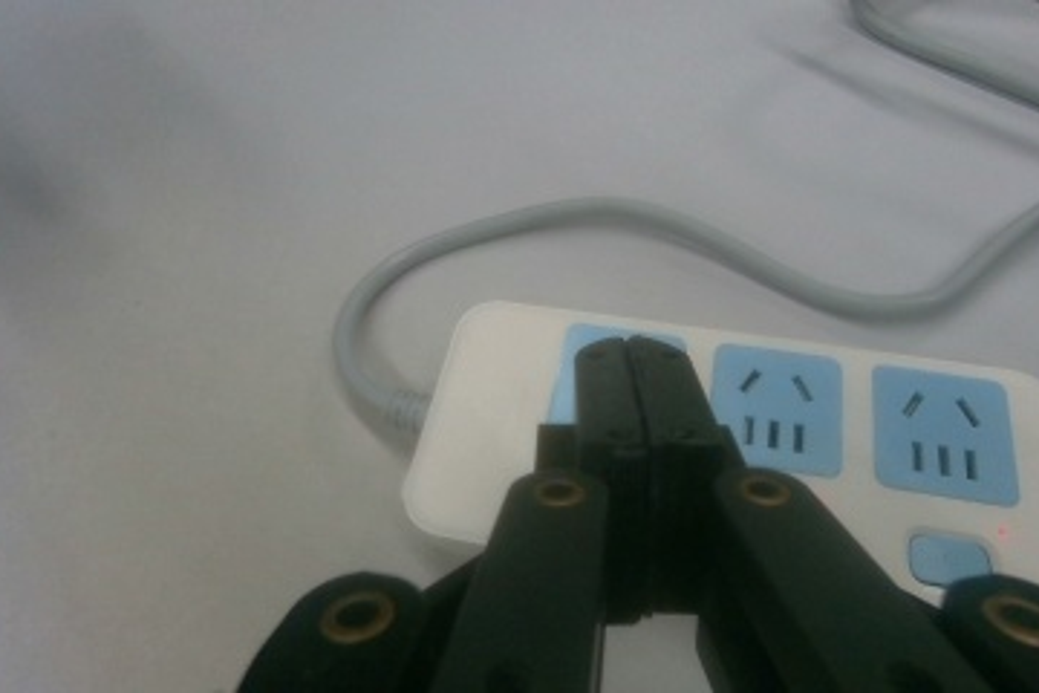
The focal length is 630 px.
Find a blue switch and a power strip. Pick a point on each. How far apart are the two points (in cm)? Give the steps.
Blue switch: pixel (948, 558), depth ≈ 14.6 cm
Power strip: pixel (924, 443), depth ≈ 15.9 cm
Offset across the image ≈ 2.5 cm
Depth offset = 15.9 - 14.6 = 1.3 cm
Total distance = √(offset across the image² + depth offset²) = √(2.5² + 1.3²) = 2.8 cm
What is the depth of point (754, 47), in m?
0.279
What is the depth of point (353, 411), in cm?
20.7
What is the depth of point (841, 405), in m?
0.165
